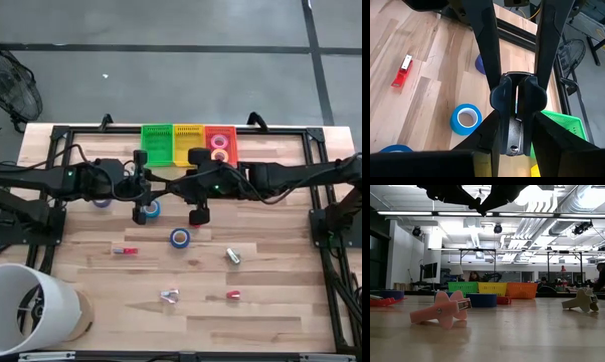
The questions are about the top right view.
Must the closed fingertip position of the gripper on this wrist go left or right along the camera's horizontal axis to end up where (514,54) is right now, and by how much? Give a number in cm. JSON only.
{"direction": "right", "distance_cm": 7.2}

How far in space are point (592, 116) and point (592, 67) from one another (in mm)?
1027

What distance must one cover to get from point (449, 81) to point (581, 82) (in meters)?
2.225

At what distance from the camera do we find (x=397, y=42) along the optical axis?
381 millimetres

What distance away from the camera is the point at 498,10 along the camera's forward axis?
2.030 feet

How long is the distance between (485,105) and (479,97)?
26 millimetres

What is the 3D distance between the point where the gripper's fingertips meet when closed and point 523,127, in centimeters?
1.1

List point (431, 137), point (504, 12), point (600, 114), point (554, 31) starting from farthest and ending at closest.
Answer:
point (600, 114), point (504, 12), point (431, 137), point (554, 31)

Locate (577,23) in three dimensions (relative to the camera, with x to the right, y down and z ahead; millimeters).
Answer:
(1773, -1268, 2946)

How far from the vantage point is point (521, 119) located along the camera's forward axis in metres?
0.098

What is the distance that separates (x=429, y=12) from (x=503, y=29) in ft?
0.786

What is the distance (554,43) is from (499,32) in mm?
479

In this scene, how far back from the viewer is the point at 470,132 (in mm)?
324

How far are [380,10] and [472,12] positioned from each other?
1.396ft

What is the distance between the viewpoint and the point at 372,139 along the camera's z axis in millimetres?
276

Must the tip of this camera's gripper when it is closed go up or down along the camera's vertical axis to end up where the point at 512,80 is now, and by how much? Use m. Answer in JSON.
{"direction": "up", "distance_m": 0.023}

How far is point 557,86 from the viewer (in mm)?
530

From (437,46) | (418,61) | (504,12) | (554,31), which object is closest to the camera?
(554,31)

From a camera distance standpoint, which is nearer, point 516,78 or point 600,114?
point 516,78

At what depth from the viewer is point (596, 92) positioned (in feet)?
6.990

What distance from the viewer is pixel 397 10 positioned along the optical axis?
42.6 centimetres

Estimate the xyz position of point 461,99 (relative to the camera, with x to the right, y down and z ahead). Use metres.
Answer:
(-0.059, 0.025, 0.371)

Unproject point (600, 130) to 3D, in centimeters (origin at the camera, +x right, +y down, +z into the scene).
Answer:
(136.0, 50.0, 178.0)

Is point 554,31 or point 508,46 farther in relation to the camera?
point 508,46

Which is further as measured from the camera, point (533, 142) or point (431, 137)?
point (431, 137)

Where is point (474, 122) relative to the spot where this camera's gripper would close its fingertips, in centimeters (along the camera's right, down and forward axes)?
(-4.7, 5.2, 23.2)

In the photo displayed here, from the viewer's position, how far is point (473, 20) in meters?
0.094
